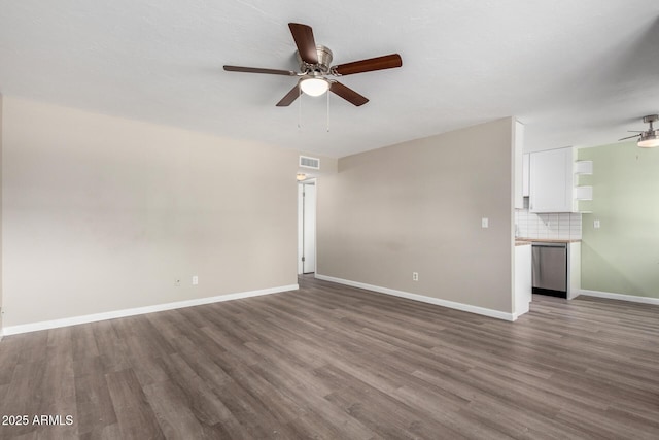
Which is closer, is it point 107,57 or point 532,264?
point 107,57

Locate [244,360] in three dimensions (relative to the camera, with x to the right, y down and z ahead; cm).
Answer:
(-73, 121, 270)

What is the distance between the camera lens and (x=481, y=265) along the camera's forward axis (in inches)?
162

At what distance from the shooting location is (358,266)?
5809 mm

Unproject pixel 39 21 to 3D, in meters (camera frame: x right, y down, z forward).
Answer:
(-1.87, -1.28, 2.02)

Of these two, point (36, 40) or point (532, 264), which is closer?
point (36, 40)

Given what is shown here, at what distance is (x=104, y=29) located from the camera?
211 cm

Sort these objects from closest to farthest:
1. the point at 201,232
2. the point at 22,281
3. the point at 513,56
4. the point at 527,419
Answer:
the point at 527,419
the point at 513,56
the point at 22,281
the point at 201,232

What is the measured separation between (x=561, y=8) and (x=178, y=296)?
4857mm

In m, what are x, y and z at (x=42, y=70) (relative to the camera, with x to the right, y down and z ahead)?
(-2.46, -1.28, 2.69)

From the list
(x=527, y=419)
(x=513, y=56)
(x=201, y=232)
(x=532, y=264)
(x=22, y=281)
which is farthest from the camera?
(x=532, y=264)

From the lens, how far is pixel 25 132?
337 centimetres

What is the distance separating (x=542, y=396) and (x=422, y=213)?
9.72ft

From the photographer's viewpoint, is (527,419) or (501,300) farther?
(501,300)

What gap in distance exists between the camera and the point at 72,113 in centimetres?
361

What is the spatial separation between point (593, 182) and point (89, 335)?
24.7ft

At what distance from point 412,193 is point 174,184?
3.51 meters

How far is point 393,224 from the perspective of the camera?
5.22m

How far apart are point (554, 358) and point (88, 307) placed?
4930 mm

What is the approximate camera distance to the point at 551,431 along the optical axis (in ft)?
5.92

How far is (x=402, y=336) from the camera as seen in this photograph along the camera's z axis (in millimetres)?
3293

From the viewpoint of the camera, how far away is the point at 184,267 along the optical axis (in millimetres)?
4383

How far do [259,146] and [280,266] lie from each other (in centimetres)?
203
